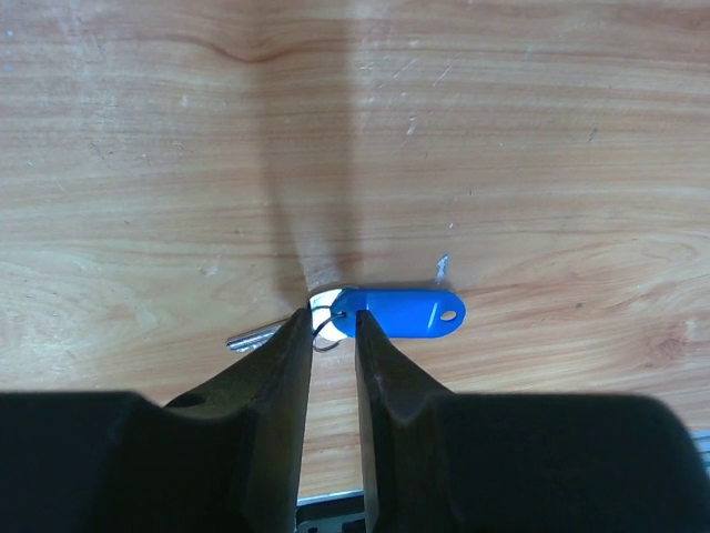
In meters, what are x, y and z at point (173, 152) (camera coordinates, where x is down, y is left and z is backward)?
(-0.028, 0.044, -0.107)

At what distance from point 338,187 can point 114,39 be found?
0.203ft

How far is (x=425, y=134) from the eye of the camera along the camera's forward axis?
11.7cm

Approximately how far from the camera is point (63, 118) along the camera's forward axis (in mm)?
98

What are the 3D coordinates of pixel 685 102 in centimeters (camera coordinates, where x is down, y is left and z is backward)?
(-4.7, -9.7, -12.5)

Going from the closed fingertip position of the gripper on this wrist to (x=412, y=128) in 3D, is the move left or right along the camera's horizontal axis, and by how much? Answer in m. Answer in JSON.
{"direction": "right", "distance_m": 0.023}

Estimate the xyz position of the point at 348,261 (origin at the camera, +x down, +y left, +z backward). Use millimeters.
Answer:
(-1, 1, -141)

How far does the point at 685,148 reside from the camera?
13.6cm

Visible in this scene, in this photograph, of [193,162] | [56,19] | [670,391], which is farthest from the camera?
[670,391]

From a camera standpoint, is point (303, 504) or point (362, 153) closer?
point (362, 153)

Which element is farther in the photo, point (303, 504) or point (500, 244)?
point (303, 504)

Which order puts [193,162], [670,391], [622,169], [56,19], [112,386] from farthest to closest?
1. [670,391]
2. [112,386]
3. [622,169]
4. [193,162]
5. [56,19]

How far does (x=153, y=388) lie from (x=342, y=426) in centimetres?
9.1

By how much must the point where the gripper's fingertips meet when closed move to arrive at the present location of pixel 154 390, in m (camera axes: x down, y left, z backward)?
(0.030, 0.070, -0.018)

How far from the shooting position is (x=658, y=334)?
0.683 ft

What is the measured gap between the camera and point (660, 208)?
0.151m

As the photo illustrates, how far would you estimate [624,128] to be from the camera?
127 millimetres

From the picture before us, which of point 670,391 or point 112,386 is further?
point 670,391

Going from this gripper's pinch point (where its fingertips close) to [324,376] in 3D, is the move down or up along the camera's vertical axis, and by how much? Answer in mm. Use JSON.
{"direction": "down", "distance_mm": 28}

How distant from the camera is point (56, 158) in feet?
0.338

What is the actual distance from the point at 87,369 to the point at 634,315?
226mm

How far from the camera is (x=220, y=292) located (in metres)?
0.140

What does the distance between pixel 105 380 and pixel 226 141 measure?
0.107 metres

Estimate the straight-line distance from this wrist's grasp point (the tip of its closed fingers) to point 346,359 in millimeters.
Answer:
33

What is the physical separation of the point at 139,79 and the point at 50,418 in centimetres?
8.6

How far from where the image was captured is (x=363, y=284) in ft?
0.491

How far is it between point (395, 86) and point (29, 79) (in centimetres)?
8.1
